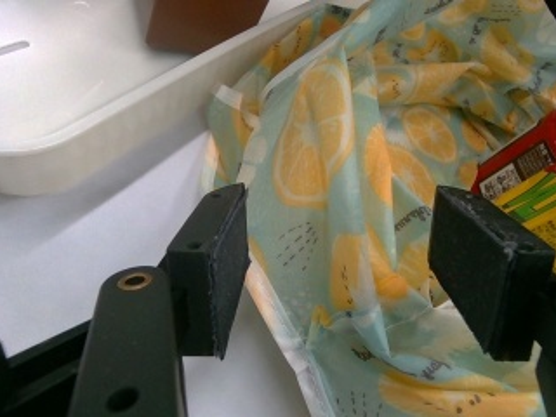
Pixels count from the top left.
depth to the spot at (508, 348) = 7.3cm.
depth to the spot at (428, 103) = 27.5cm.
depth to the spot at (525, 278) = 6.8cm.
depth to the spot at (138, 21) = 20.7cm.
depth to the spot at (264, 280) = 12.9cm.
